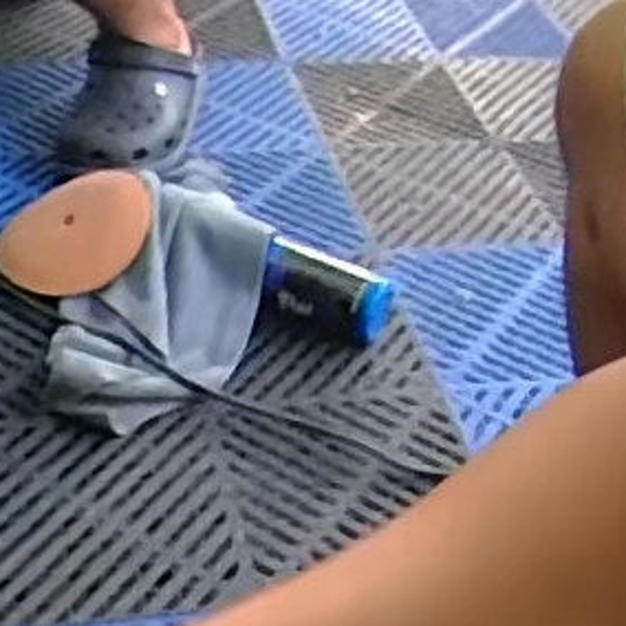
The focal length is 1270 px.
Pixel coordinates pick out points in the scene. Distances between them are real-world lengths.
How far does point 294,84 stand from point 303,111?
0.209ft

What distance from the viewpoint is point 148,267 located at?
108.0cm

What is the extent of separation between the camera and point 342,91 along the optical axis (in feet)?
4.772

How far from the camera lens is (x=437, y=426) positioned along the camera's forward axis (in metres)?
1.036

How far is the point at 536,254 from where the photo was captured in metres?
1.233

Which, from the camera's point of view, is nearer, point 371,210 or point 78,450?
point 78,450

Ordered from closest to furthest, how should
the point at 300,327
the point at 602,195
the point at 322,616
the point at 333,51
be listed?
the point at 322,616, the point at 602,195, the point at 300,327, the point at 333,51

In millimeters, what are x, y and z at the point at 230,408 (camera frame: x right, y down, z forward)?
(-66, 76, 1016)

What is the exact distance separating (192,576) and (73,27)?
2.585ft

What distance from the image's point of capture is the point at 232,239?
1.109 metres

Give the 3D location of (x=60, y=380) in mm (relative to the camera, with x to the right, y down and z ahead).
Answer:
(-198, 53, 993)

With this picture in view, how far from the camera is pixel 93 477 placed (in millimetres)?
948

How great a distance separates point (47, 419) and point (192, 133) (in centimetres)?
42.6

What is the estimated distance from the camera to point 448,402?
3.488 ft

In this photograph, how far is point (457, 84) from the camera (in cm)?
151.4

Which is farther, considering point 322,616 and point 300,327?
point 300,327

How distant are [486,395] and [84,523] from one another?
0.357 m

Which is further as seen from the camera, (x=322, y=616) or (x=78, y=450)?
(x=78, y=450)

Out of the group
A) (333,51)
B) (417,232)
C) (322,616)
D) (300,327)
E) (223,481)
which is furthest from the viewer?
(333,51)

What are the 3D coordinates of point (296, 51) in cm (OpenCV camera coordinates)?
(-2.0, -30.9, 150.0)

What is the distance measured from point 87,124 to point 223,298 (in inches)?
10.82

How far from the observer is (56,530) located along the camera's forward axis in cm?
90.8

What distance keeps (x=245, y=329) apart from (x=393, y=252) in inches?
8.18
